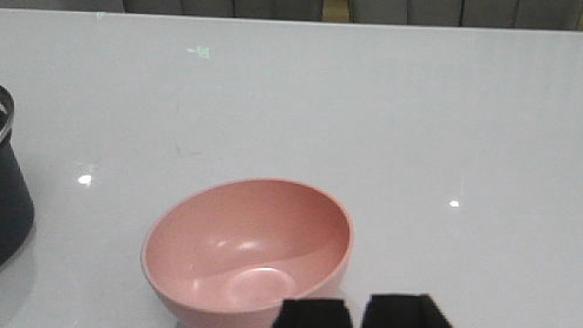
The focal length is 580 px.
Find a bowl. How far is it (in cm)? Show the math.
Location: (246, 246)
Opposite edges: (168, 306), (332, 197)
Size in the image = √((332 − 168)² + (306 − 197)²) = 197 px
Actual size ≈ 13.0 cm
Depth = focal length × actual size ÷ size in the image = 580 × 13.0 ÷ 197 = 38.3 cm
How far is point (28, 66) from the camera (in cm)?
75.9
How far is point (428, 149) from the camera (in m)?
0.576
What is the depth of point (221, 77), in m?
0.725
